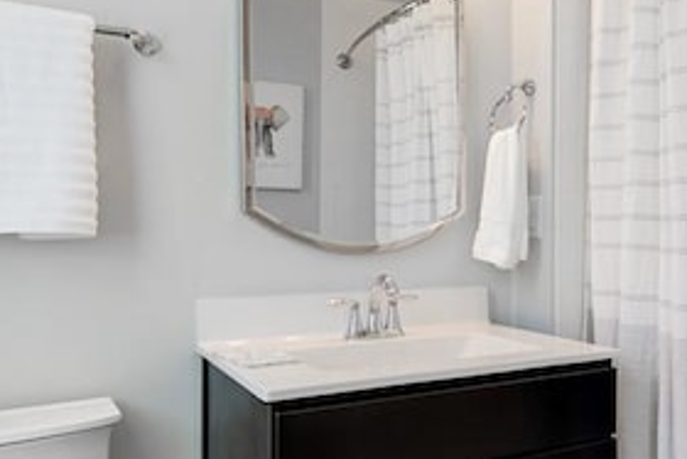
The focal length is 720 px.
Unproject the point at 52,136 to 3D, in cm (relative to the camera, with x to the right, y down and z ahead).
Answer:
(-55, -18, 156)

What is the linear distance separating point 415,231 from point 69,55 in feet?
2.97

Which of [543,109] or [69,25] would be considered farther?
[543,109]

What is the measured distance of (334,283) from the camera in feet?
6.20

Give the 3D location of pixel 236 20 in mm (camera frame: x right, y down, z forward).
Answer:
(-234, -492, 1797)

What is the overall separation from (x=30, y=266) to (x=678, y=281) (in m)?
1.39

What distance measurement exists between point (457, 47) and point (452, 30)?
48 millimetres

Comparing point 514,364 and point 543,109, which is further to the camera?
point 543,109

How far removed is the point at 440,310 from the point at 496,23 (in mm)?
854

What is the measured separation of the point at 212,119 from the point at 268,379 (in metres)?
0.72

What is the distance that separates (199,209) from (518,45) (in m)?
1.02

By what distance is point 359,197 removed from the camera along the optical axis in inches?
75.0

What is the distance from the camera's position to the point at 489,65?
2062mm

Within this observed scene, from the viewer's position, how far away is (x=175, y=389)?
1.75 m

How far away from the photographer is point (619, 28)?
177 cm

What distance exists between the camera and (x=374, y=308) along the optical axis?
1844 mm

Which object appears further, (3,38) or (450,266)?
(450,266)

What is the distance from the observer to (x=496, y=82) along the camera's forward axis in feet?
6.79

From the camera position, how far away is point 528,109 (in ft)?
6.57

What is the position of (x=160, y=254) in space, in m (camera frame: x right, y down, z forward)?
(-0.40, 0.06, 1.74)

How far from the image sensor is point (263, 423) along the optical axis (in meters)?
1.30
